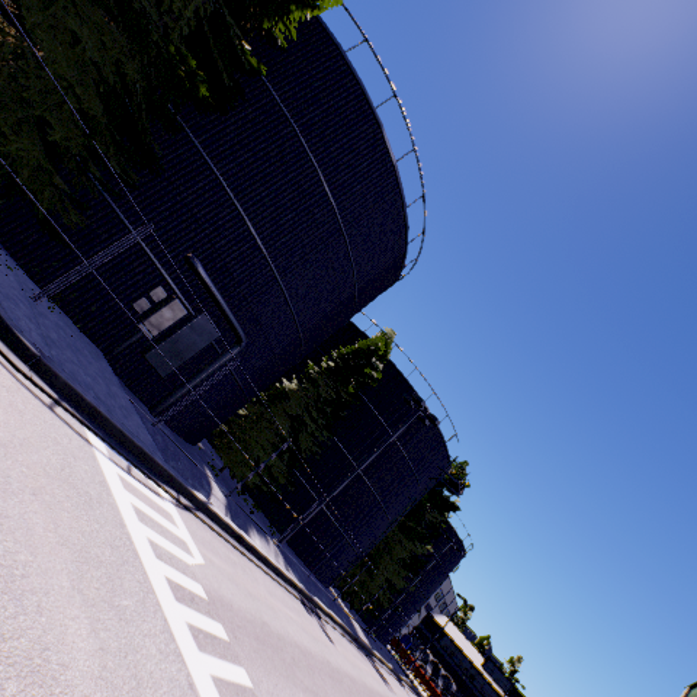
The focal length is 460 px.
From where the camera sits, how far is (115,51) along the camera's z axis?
8.90m

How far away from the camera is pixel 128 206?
12860 millimetres

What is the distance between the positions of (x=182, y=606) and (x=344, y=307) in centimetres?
1498

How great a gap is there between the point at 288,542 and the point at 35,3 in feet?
89.9

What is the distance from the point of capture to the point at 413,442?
31.8 m

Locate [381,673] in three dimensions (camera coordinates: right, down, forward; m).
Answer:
(1.62, 17.04, 26.32)

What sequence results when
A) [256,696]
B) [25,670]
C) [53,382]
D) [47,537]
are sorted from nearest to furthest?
[25,670] < [47,537] < [256,696] < [53,382]

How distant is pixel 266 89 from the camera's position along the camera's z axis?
46.6ft

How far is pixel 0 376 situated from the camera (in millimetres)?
5899

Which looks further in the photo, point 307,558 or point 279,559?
point 307,558

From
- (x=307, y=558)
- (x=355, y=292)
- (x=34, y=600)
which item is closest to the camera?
(x=34, y=600)

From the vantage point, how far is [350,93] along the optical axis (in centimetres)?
1540

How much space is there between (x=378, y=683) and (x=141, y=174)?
22495 mm

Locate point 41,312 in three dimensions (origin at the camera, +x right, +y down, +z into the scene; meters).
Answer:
(-6.57, -0.79, 9.50)

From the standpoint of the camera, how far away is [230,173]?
1399 cm

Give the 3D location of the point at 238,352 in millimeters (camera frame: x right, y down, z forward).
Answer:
(-3857, 53, 16056)

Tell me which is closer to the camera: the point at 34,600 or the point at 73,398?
the point at 34,600

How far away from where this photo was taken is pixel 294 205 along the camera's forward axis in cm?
1535

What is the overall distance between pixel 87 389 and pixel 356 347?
1657cm

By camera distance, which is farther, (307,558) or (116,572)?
(307,558)

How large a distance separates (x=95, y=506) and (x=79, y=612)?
211 centimetres

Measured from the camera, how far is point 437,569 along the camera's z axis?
49010mm

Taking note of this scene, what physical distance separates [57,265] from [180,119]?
5.60 metres
